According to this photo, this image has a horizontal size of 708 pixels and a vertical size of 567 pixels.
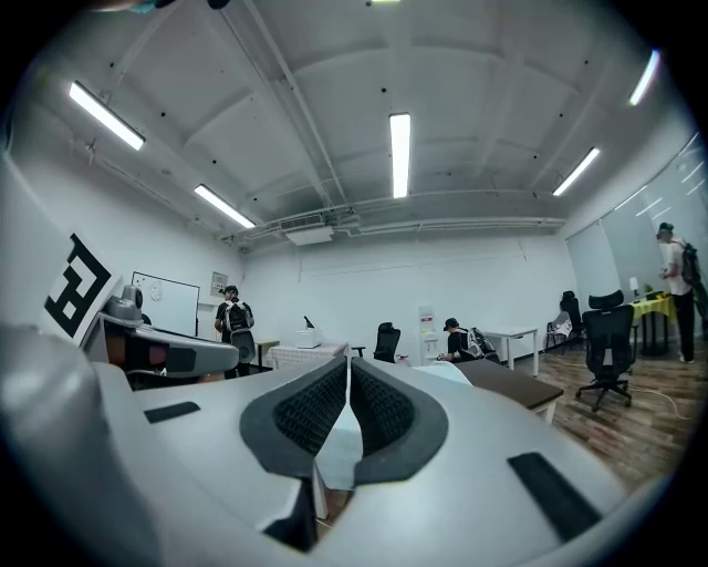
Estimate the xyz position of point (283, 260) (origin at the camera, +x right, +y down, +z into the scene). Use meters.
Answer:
(-1.478, -0.373, 3.432)

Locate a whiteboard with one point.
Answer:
[164,302]

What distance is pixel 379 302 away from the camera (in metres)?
2.816

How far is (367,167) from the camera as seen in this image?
7.475ft

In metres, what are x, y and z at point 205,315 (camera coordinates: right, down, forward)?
(-2.848, 0.717, 2.568)

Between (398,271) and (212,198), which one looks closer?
(212,198)

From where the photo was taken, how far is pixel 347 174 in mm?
2377

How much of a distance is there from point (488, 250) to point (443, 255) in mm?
921

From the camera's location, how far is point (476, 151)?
187.1 cm

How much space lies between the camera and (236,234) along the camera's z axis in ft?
9.913

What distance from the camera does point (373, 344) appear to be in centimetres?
267.5

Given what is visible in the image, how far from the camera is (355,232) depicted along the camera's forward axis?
9.265 feet

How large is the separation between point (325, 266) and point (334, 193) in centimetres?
136.5

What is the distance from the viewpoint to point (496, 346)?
7.230ft

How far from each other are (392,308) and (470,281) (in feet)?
4.785

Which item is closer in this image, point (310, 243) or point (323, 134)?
point (323, 134)

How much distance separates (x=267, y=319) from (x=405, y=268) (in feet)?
9.587

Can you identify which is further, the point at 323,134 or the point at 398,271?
the point at 398,271
